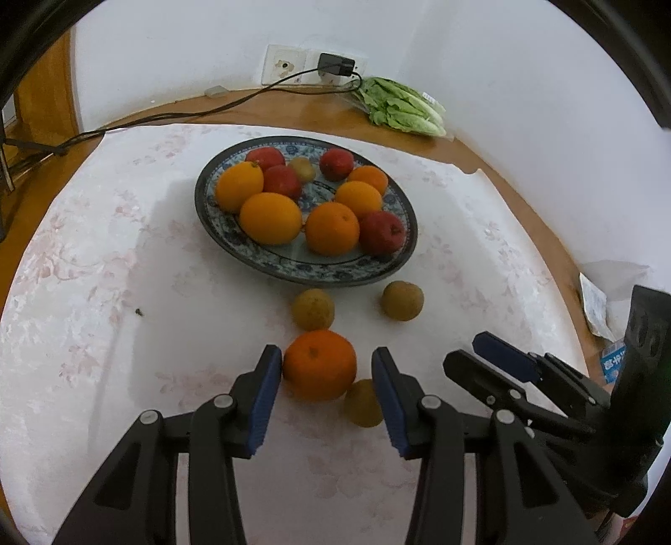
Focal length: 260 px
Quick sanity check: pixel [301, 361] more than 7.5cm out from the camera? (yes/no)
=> yes
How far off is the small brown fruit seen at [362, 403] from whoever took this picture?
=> It's 11.1cm away.
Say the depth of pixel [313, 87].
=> Roughly 42.2cm from the viewpoint.
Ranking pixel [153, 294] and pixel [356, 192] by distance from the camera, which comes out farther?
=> Pixel [356, 192].
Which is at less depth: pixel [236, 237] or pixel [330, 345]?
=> The nearer one is pixel [330, 345].
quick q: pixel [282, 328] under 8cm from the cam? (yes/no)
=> no
